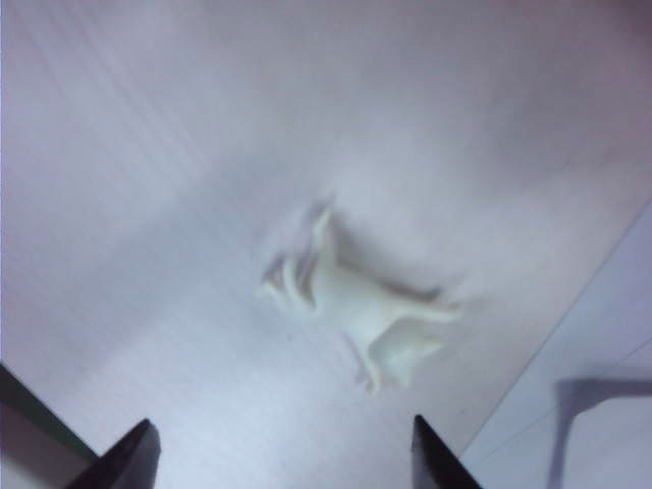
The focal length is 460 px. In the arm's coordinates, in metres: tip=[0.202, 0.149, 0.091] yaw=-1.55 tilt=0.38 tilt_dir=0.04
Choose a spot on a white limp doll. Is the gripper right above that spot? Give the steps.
White limp doll: at (358, 305)
Where the gripper would land: (310, 318)
Error right in the image ≈ 0.016 m
Error up in the image ≈ 0.005 m
Image right, in the arm's axes = (cos(yaw), sin(yaw)) = (cos(-1.55), sin(-1.55)) = (0.021, -1.000)
Image up, in the arm's axes = (-sin(yaw), cos(yaw)) = (1.000, 0.021)
Move = error right · image right + error up · image up = 0.016 · (0.021, -1.000) + 0.005 · (1.000, 0.021) = (0.005, -0.016) m
Target = tip + move = (0.202, 0.149) + (0.005, -0.016) = (0.207, 0.133) m
Distance to move = √(0.005² + (-0.016)²) = 0.017 m
Lined up (within 0.02 m)? 0.017 < 0.02, so yes
